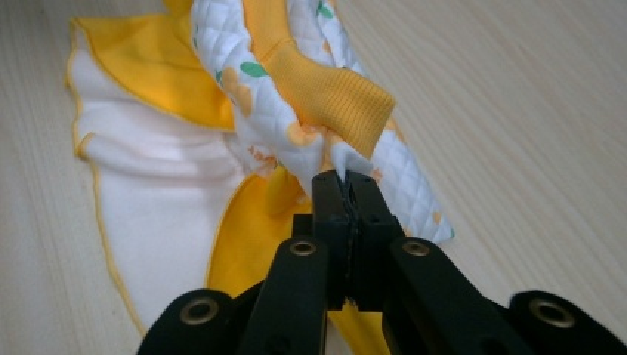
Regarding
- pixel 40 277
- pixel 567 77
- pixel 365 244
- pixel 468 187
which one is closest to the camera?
pixel 365 244

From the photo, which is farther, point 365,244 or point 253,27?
point 253,27

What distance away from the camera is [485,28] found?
268mm

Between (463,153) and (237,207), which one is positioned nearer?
(237,207)

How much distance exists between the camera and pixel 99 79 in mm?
198

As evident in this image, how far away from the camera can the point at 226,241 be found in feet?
0.565

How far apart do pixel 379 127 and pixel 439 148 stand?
0.136 meters

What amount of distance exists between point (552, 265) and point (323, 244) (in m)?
0.194

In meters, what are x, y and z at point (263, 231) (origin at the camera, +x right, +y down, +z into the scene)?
(-0.027, 0.029, 0.175)

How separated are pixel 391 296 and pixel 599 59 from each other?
12.93 inches

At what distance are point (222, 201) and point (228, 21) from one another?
9.6cm

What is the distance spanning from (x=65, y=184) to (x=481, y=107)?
27.3 cm

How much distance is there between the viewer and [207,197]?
0.180 metres

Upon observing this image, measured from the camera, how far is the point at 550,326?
5.2 centimetres

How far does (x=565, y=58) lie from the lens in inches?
10.55

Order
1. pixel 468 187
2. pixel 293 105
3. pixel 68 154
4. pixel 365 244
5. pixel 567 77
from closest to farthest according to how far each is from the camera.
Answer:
pixel 365 244 → pixel 293 105 → pixel 68 154 → pixel 468 187 → pixel 567 77

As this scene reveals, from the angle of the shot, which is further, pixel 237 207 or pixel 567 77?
pixel 567 77

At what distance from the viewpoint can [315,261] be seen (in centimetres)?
6.6

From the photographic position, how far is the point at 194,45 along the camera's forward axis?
0.129 m

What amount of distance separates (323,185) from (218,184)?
109mm

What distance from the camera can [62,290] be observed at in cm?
15.7

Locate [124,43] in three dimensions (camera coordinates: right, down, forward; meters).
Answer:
(-0.123, -0.088, 0.209)

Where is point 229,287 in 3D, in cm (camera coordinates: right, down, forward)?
(-4.2, 5.7, 16.4)
